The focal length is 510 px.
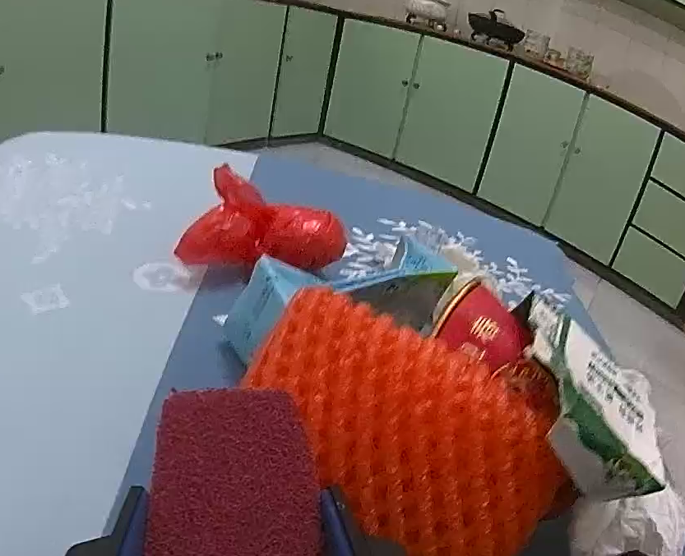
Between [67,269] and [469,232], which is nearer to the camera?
[67,269]

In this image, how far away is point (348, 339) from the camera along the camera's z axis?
158mm

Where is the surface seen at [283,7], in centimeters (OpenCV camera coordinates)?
(-20.4, -126.5, 209.2)

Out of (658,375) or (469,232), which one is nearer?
(469,232)

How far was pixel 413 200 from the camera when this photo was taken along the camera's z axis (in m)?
0.500

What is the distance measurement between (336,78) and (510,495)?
8.886 feet

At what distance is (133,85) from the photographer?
5.418 feet

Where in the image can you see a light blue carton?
[276, 298]

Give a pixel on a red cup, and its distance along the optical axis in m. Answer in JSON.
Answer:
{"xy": [482, 331], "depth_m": 0.197}

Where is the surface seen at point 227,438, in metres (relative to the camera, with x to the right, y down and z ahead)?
(-0.028, 0.040, 0.119)

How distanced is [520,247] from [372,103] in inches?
87.92

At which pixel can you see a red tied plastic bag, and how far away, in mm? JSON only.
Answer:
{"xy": [260, 232], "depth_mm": 281}

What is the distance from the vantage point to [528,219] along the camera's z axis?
2.247 m

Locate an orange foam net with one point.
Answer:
(408, 442)

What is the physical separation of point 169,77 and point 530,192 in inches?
63.23

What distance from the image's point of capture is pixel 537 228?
222.8 cm

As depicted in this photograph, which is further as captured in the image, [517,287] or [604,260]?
[604,260]

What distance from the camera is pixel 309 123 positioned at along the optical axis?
2637mm

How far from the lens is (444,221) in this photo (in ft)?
1.550

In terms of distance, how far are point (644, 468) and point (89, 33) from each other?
1.805 m

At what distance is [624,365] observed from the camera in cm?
144.5
